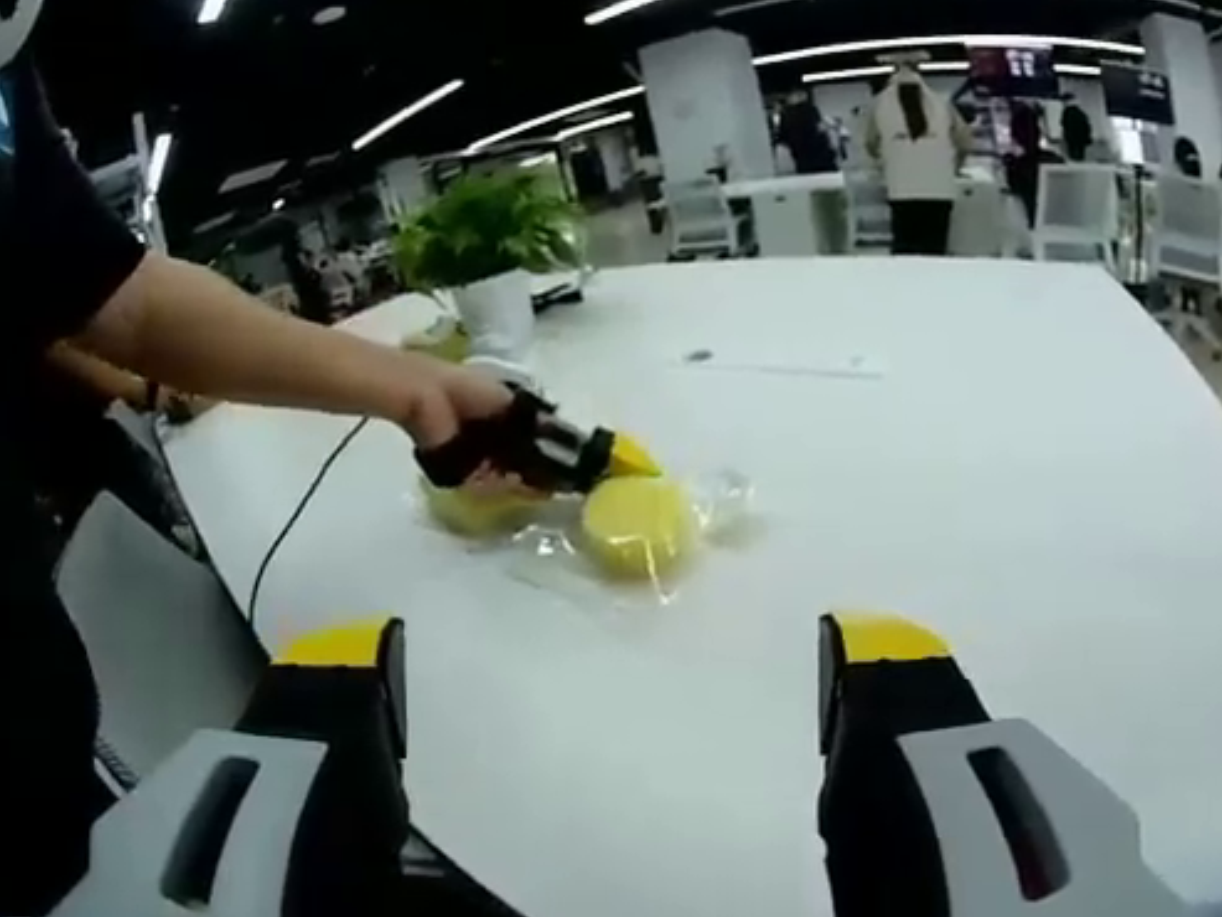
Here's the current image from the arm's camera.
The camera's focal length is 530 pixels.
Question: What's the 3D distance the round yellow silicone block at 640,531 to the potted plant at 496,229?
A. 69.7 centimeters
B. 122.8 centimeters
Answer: A

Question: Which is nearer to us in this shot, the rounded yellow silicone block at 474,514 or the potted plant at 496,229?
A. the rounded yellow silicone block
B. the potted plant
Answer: A

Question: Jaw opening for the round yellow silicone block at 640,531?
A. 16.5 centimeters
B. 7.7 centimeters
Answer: B

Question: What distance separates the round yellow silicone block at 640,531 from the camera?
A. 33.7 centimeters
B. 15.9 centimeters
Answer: A

